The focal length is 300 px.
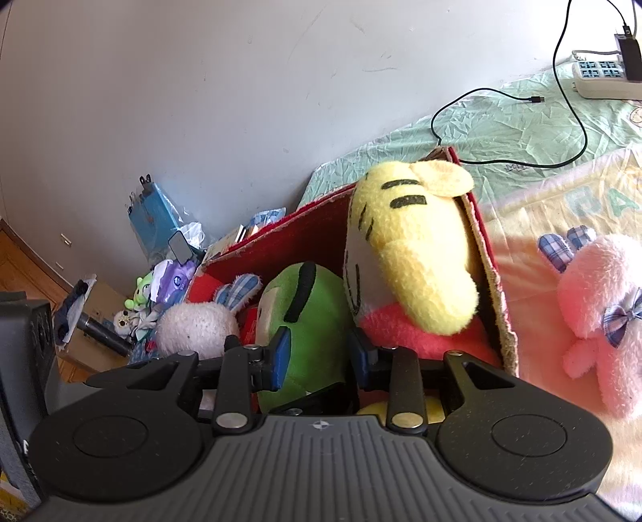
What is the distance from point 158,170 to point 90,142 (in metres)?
0.307

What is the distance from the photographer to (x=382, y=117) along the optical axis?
0.545 meters

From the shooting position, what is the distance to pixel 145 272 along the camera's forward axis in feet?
4.018

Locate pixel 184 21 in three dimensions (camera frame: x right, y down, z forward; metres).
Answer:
(-0.287, -0.495, 0.420)

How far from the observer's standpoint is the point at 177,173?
75.2 cm

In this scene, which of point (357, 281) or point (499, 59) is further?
point (499, 59)

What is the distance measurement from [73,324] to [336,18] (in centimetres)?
124.0

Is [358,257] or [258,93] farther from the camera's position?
[258,93]

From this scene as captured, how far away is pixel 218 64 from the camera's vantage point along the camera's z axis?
503mm

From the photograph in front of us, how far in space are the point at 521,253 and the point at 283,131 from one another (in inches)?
21.34

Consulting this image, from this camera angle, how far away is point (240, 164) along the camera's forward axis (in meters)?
0.701

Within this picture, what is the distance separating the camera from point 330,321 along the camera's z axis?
0.581 ft

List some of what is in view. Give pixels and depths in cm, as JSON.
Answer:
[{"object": "tiger", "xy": [417, 257], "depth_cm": 10.7}, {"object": "green plush", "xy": [309, 317], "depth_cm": 17.6}, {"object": "red box", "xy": [487, 257], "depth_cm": 11.7}]

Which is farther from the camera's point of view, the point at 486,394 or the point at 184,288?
the point at 184,288

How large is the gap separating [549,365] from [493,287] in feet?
0.427

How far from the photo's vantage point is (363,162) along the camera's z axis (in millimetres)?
549

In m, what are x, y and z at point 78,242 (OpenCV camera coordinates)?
(-1.304, -0.093, 1.197)

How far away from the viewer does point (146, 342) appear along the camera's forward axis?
2.345ft
